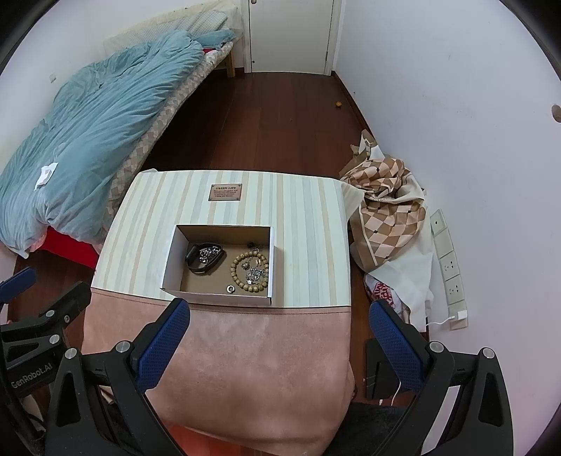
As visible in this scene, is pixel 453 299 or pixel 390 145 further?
pixel 390 145

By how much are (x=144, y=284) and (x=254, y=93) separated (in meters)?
1.814

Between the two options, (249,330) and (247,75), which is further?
(247,75)

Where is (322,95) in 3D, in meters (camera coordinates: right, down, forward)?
(0.388, -1.271, 1.588)

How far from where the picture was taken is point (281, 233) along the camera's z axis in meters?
0.434

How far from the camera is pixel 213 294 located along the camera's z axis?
1.000 feet

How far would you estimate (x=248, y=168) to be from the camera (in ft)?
3.728

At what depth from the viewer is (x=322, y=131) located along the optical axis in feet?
4.297

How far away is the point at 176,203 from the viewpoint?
0.464m

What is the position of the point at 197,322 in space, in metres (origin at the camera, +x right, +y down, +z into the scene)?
(-0.145, 0.151, 0.348)

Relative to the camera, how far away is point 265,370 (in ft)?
1.035

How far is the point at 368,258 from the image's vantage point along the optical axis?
0.730 m

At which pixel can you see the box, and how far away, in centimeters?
(168,260), 33.2 centimeters

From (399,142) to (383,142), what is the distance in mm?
197

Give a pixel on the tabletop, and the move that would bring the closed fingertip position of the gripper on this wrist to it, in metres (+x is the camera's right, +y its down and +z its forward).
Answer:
[309, 225], offset (0.061, -0.064, 0.315)

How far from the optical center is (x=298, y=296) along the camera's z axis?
37.7 centimetres

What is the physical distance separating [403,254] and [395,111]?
2.486 feet

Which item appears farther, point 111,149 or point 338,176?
point 338,176

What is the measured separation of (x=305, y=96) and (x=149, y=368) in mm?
1975
